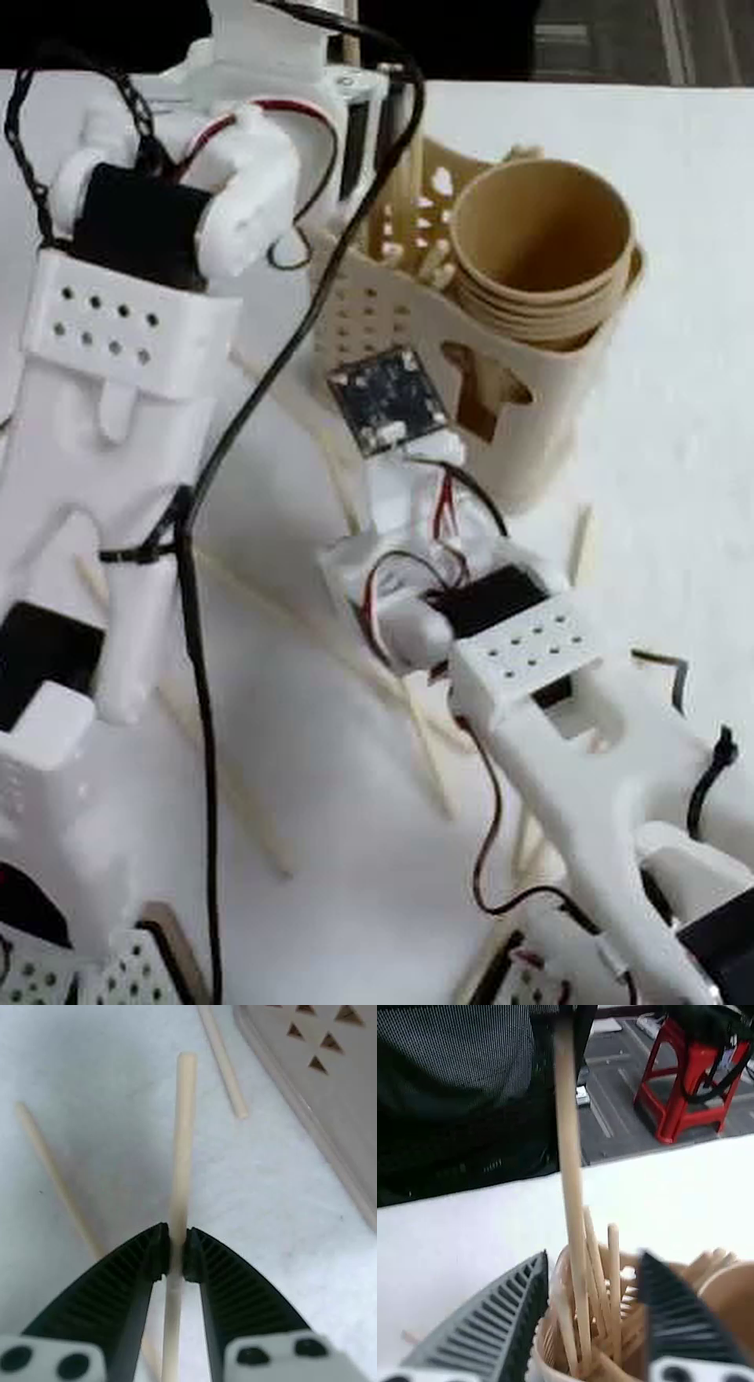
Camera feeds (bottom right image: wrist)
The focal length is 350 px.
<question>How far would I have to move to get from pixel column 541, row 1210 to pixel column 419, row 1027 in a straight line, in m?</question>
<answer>0.302 m.</answer>
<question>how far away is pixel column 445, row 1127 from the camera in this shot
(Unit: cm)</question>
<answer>63.9 cm.</answer>
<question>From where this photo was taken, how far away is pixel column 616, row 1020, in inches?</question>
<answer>86.0 in.</answer>
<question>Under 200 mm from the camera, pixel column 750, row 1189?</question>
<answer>No.</answer>
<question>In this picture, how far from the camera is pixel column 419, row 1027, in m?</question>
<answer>0.481 m.</answer>
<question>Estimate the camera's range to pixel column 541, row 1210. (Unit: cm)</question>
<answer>41.0 cm.</answer>
